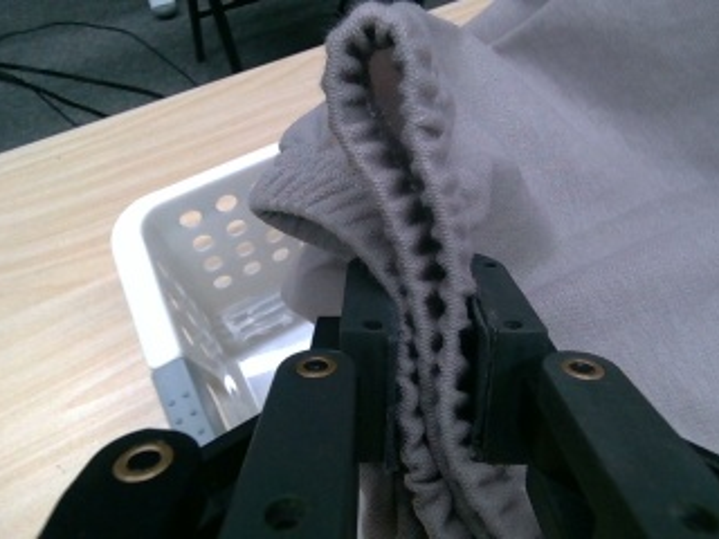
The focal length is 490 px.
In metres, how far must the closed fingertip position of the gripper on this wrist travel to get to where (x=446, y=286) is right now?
0.030

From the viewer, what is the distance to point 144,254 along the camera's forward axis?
168 millimetres

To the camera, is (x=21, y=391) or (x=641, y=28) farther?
(x=21, y=391)

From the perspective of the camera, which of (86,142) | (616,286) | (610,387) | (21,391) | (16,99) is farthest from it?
(16,99)

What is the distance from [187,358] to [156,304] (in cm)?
2.1

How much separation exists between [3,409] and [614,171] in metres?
0.266

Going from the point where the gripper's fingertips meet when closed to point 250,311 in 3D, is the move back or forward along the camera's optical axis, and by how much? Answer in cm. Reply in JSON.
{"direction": "forward", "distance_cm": 13.3}

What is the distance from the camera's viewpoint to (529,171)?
0.390 feet

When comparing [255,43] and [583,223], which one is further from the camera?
[255,43]

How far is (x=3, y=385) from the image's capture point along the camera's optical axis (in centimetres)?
23.3

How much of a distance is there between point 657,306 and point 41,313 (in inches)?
10.61

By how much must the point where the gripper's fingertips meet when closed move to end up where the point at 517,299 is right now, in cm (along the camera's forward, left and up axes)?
(-2.9, -1.3, 0.2)

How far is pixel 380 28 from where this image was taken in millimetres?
82

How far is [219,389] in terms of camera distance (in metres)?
0.177

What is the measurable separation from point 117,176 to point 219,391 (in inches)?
7.15

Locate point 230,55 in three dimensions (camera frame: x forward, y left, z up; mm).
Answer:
(986, 257, 429)

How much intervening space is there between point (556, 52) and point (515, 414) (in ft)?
0.328

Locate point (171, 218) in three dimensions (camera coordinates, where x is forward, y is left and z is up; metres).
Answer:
(0.187, 0.070, 0.019)

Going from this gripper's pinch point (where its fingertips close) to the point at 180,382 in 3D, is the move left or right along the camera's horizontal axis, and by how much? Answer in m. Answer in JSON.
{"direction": "left", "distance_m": 0.067}

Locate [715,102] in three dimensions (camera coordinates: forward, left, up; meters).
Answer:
(0.124, -0.095, 0.044)

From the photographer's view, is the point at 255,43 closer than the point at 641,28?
No

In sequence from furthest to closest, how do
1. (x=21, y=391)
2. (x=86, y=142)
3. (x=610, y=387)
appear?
(x=86, y=142) → (x=21, y=391) → (x=610, y=387)

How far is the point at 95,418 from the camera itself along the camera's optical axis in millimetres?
224

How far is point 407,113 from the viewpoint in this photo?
0.084m

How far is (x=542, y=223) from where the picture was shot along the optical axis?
11.5cm

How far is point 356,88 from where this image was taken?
87 mm

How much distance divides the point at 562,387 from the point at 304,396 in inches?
1.38
